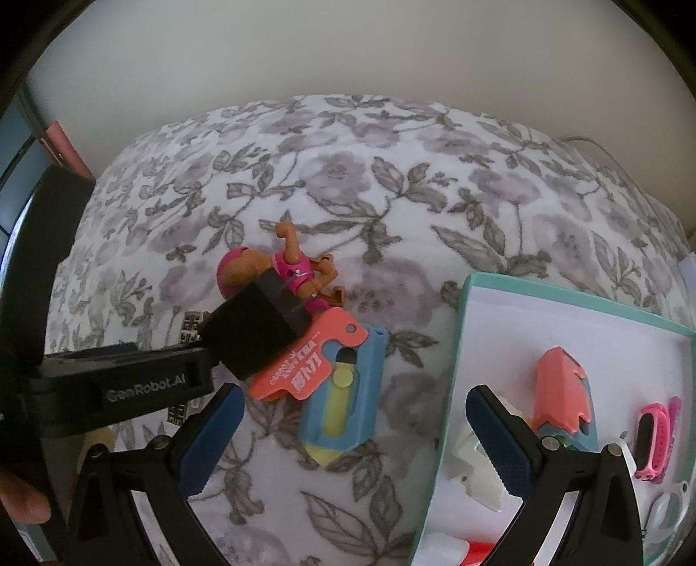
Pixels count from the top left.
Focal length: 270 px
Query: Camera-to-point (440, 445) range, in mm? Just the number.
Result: 113
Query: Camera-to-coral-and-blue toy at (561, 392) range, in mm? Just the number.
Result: 85
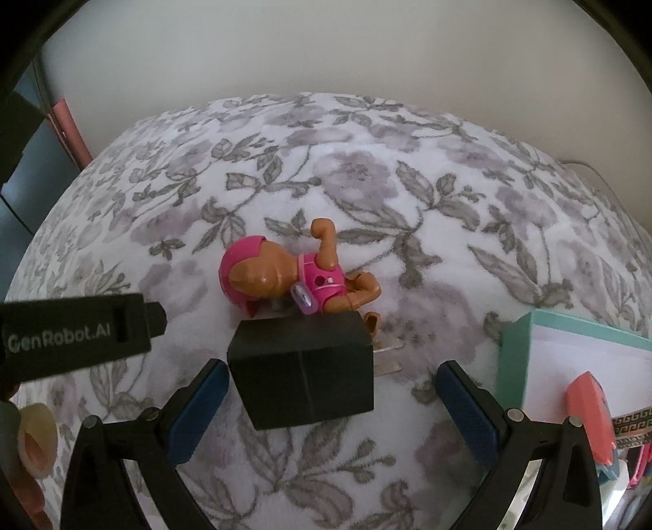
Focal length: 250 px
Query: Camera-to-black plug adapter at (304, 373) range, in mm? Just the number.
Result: 81
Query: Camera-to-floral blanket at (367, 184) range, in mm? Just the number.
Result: 175
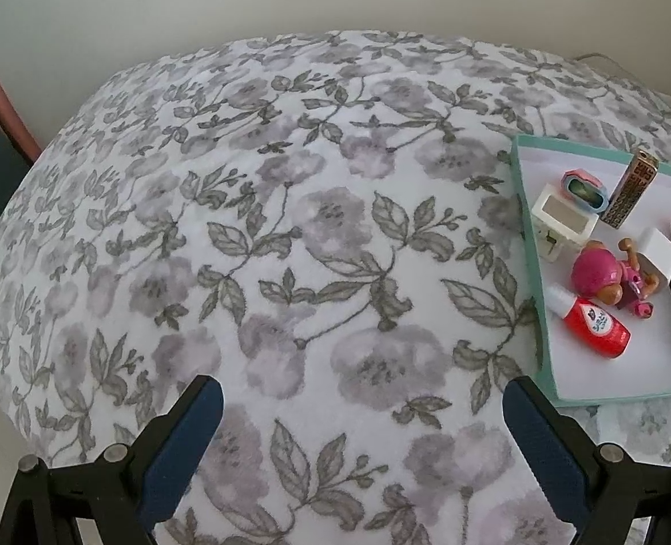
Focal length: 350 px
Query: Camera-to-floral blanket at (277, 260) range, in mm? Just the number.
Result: 276
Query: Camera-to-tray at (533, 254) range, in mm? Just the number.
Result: 218
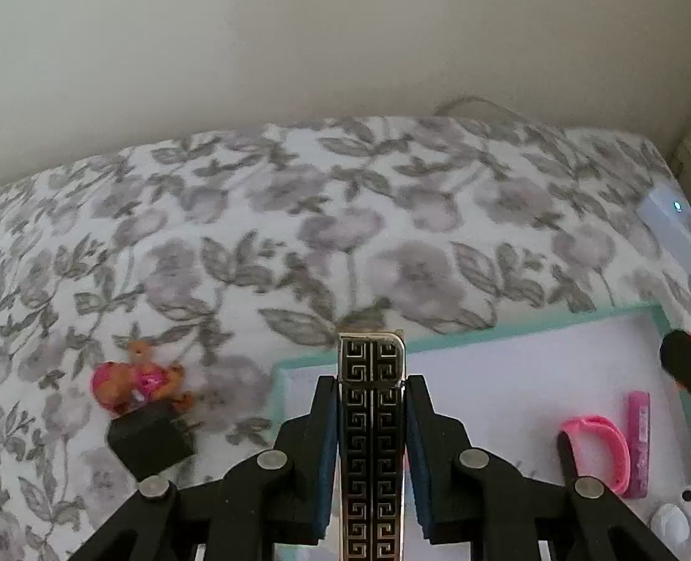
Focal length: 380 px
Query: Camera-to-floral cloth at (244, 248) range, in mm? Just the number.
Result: 317
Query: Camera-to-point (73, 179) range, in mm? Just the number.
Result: 416
